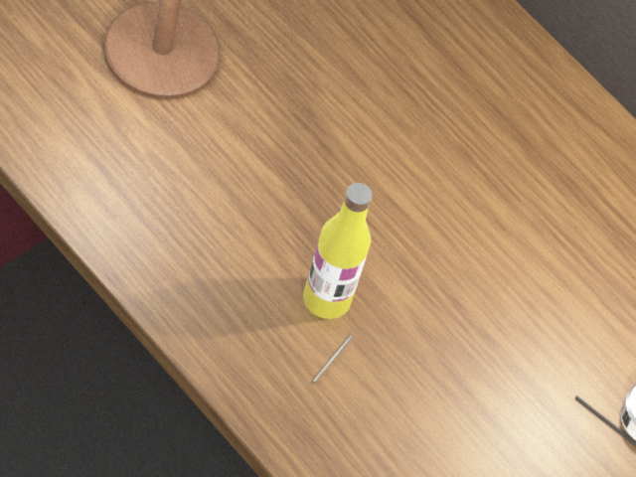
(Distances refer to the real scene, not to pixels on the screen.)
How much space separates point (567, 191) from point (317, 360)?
43.3cm

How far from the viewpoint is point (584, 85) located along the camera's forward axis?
11.354ft

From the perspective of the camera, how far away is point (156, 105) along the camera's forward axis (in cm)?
333.1

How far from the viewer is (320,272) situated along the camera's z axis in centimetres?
312.7

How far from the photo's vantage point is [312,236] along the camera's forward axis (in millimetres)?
3260

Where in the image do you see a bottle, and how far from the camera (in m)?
(340, 256), 3.082 m

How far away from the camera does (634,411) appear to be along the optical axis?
3152mm

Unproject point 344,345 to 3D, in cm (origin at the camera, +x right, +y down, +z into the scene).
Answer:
(3.2, 13.0, 317.4)

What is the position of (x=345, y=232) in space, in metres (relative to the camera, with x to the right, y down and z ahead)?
(0.032, -0.008, 3.060)

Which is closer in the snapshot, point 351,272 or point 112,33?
point 351,272

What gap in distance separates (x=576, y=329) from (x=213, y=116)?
1.763ft

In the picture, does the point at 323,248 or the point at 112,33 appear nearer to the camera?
the point at 323,248

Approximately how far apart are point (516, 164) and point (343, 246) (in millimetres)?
389

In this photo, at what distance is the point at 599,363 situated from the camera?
10.578 ft

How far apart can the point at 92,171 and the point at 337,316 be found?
36.0 centimetres

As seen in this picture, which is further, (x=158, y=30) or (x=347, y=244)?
(x=158, y=30)

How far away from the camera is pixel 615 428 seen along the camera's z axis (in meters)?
3.172

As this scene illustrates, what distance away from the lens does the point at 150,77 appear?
3337mm
